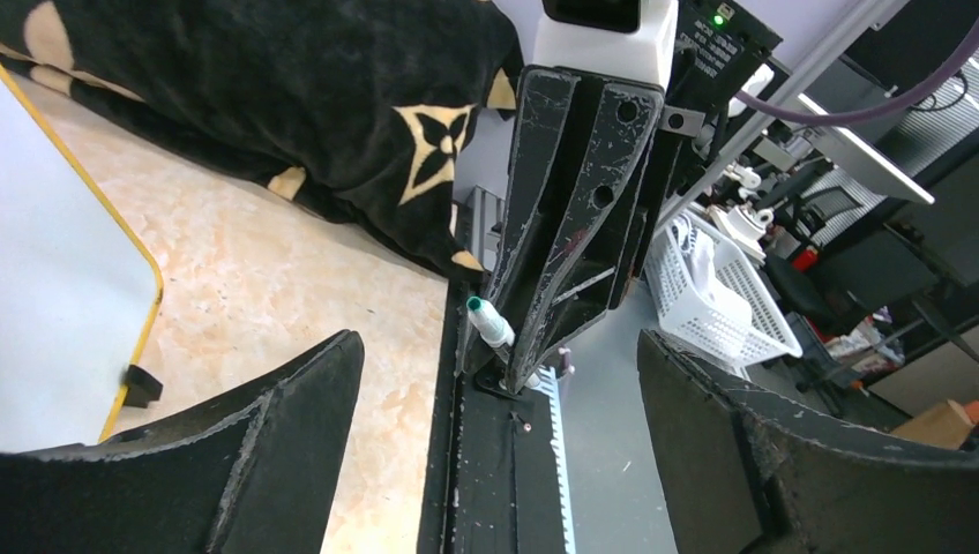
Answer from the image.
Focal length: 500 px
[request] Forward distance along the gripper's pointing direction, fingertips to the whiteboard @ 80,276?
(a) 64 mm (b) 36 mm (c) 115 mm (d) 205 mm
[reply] c
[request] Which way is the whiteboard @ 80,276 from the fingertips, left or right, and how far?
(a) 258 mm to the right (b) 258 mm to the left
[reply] b
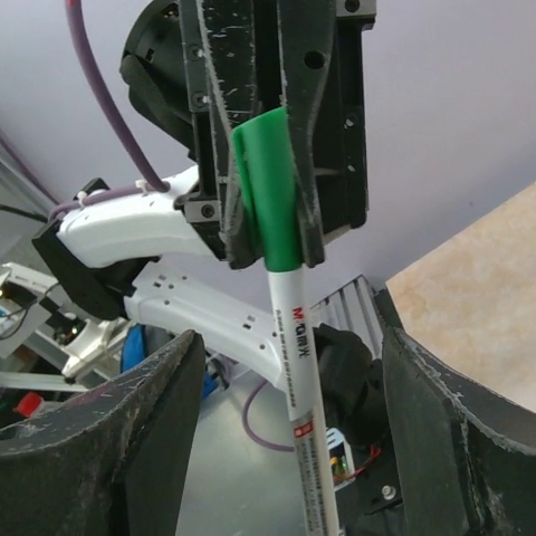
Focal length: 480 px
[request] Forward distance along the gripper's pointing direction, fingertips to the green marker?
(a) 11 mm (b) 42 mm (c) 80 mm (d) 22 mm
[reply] d
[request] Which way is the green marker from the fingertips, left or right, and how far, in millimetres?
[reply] 8 mm to the left.
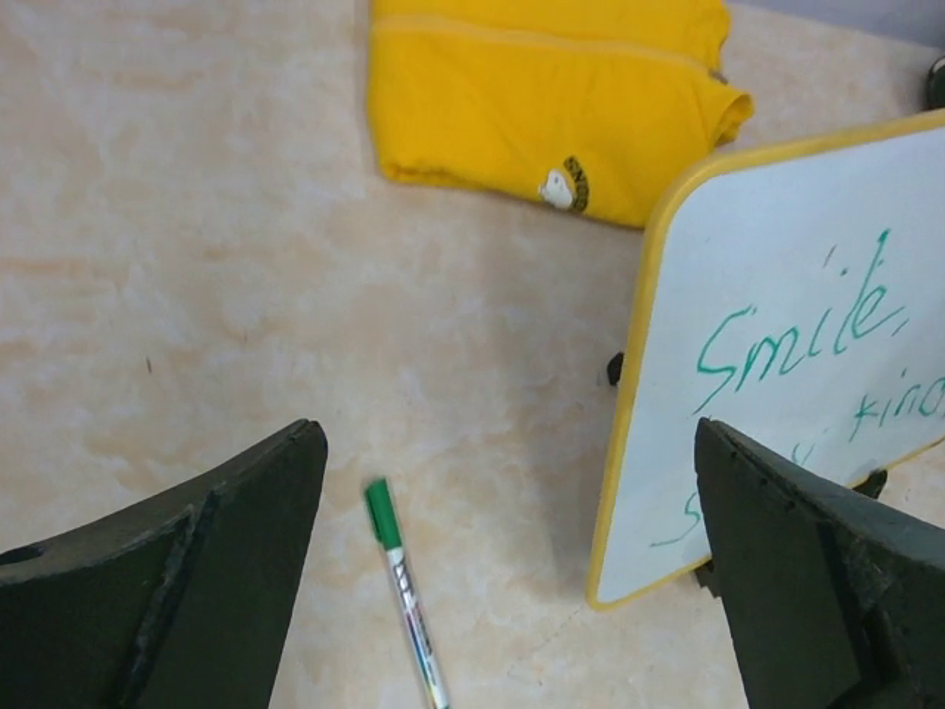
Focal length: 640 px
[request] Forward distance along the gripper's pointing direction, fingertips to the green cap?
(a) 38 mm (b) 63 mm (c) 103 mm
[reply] c
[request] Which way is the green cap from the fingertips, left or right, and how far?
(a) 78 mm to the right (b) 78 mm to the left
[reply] b
